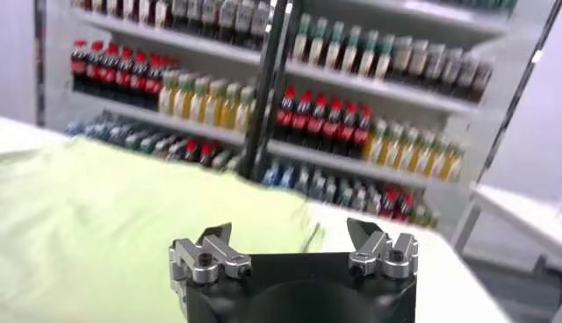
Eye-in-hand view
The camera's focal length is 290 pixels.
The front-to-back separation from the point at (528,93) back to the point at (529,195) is 282 millimeters.
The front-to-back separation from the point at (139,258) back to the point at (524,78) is 837 millimeters.
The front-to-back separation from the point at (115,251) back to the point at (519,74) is 841 millimeters.
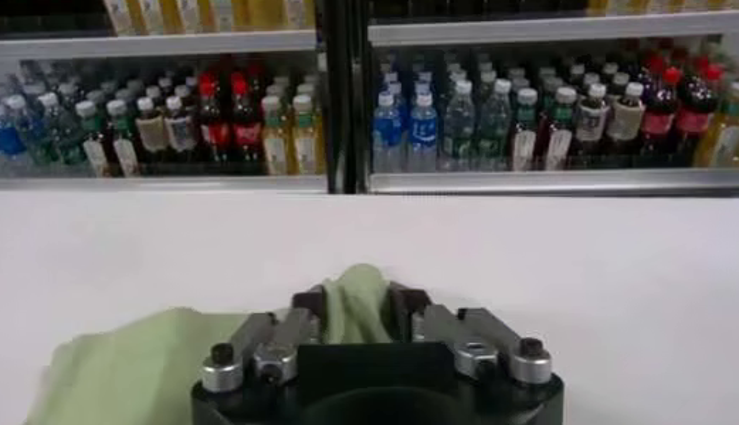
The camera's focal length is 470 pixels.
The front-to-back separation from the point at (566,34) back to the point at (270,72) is 240 millimeters.
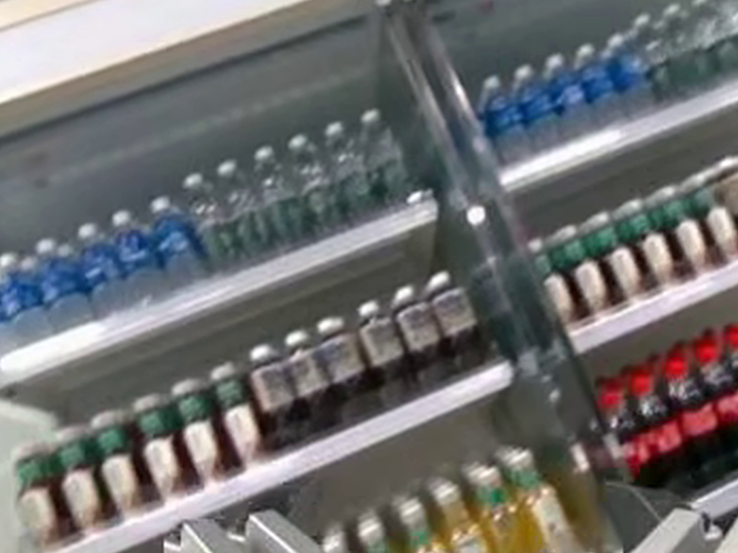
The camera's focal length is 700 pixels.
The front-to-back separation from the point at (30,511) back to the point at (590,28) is 341 millimeters.
